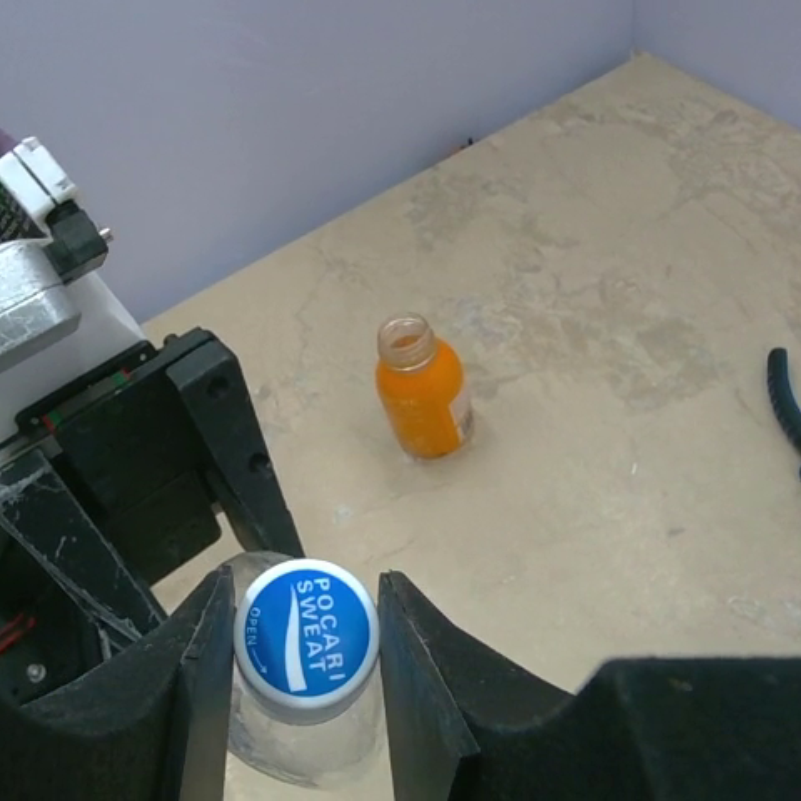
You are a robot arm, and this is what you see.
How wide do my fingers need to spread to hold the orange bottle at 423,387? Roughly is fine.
62mm.

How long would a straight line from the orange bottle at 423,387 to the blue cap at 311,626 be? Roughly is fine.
386mm.

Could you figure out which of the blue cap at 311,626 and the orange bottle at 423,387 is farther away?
The orange bottle.

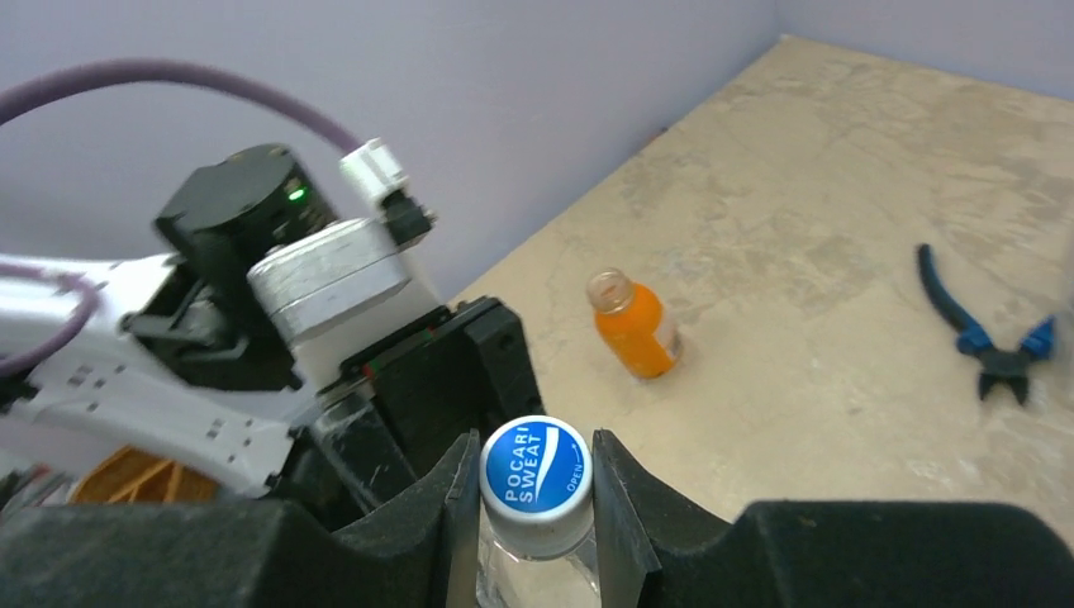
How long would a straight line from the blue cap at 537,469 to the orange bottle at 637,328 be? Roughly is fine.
375mm.

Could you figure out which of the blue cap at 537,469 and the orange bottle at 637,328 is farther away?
The orange bottle.

